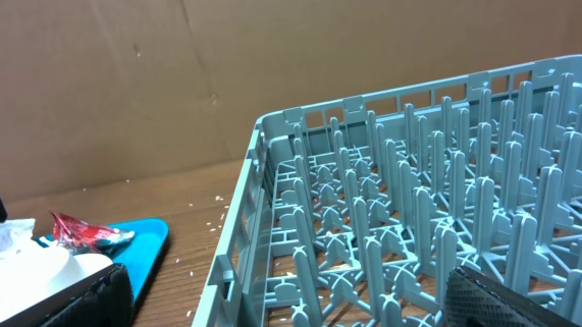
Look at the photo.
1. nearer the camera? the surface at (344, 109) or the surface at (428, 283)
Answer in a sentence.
When the surface at (344, 109) and the surface at (428, 283) are compared by distance to the camera, the closer is the surface at (428, 283).
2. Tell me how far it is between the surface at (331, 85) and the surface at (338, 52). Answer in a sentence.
Measured in 3D, the distance from the surface at (331, 85) to the surface at (338, 52) is 56 millimeters.
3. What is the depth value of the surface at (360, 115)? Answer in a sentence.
The camera sees the surface at (360, 115) at a depth of 514 millimeters.
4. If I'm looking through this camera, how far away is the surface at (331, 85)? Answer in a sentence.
The z-distance from the camera to the surface at (331, 85) is 580 millimeters.
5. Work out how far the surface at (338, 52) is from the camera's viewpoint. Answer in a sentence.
From the lens, the surface at (338, 52) is about 555 millimeters away.
